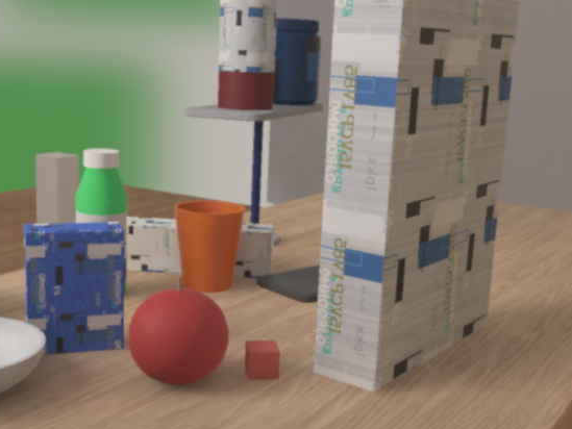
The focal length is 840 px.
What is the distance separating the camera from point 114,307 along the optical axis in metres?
0.614

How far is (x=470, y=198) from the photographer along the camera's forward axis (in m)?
0.648

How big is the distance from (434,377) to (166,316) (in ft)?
0.659

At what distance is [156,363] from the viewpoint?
1.765 ft

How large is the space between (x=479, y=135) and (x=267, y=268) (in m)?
0.274

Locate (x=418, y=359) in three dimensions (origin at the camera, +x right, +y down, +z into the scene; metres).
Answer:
(0.097, 0.107, 0.617)

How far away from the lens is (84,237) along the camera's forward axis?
0.596 m

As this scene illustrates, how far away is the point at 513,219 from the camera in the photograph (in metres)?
1.202

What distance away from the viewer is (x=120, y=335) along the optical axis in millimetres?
620

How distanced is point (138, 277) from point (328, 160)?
321mm

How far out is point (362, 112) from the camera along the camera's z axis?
1.786 ft

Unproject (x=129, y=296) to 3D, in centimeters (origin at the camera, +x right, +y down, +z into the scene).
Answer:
(-14.2, 7.4, 75.4)

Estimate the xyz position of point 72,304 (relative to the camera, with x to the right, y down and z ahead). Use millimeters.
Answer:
(-155, 65, 603)

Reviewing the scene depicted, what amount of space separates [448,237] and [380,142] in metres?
0.124

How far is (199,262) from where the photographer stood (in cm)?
76.7

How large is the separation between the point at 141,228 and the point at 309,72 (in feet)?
0.970

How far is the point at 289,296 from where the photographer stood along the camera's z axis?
770 millimetres

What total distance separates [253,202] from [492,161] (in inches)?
14.35
